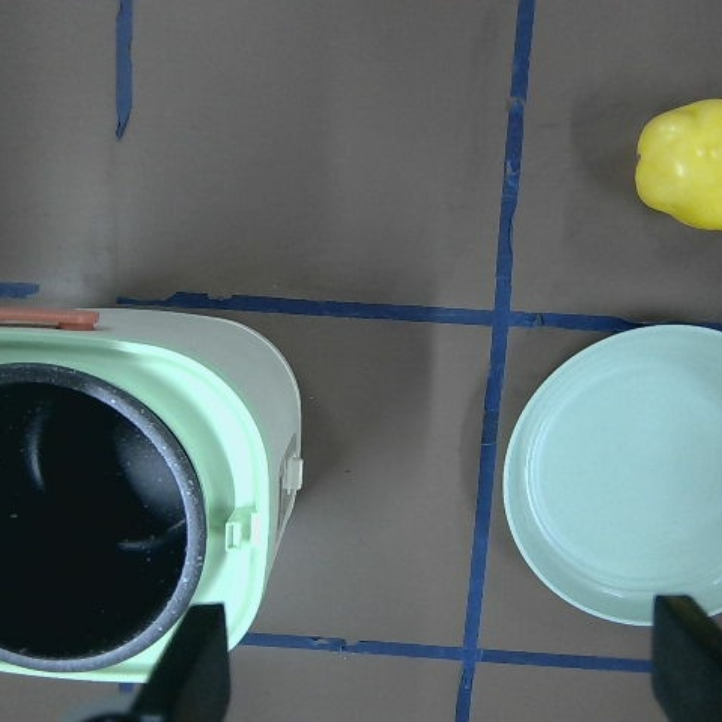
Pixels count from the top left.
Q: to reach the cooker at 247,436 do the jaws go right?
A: nope
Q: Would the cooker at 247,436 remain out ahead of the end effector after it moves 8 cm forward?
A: yep
